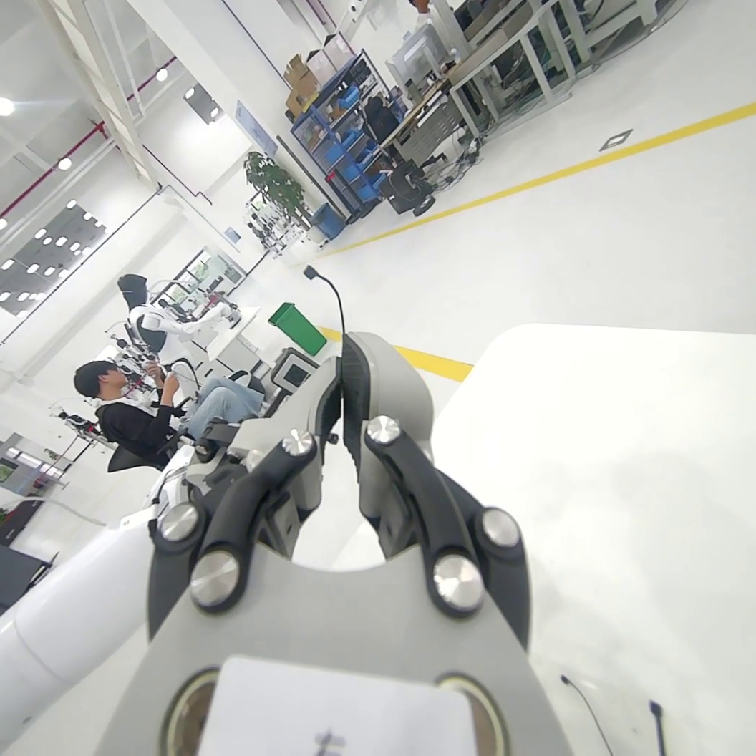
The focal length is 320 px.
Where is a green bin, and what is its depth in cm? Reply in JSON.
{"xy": [288, 318], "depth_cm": 255.1}
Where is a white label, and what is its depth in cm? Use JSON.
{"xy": [269, 707], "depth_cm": 4.3}
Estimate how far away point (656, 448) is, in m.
0.281
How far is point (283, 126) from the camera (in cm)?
400.7
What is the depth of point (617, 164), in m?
1.665
